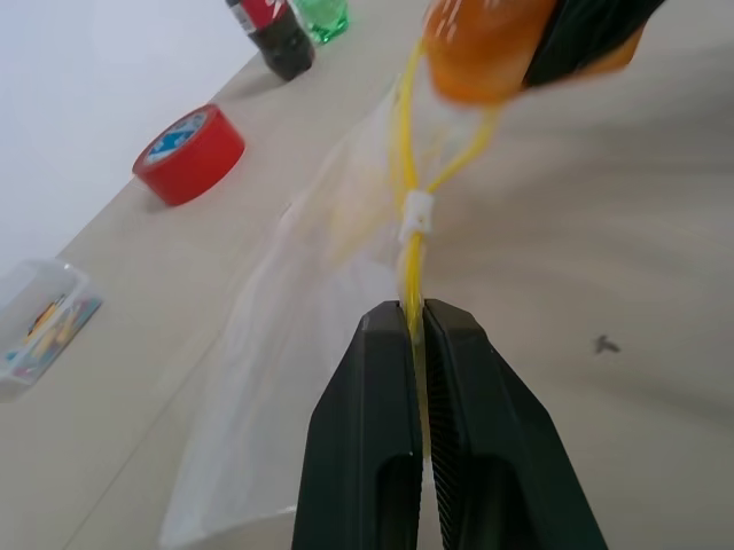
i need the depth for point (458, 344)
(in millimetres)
74 millimetres
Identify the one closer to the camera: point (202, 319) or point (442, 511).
Point (442, 511)
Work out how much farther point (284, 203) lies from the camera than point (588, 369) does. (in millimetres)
190 millimetres
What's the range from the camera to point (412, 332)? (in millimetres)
89 millimetres
